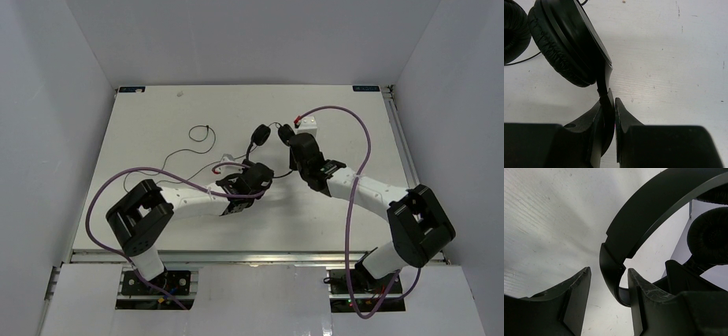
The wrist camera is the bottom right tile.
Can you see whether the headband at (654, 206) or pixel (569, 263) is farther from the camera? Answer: Looking at the headband at (654, 206) and pixel (569, 263), the one further back is pixel (569, 263).
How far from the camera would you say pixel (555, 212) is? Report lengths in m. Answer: Relative to the camera, pixel (555, 212) sits at a depth of 0.157 meters.
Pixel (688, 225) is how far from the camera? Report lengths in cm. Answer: The camera sees pixel (688, 225) at a depth of 70.6 centimeters.
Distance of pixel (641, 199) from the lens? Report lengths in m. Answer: Pixel (641, 199) is at a depth of 0.087 meters.
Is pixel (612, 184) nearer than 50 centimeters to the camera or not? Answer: yes
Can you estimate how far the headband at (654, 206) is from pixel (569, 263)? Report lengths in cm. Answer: The estimated distance from the headband at (654, 206) to pixel (569, 263) is 15.1 centimeters.
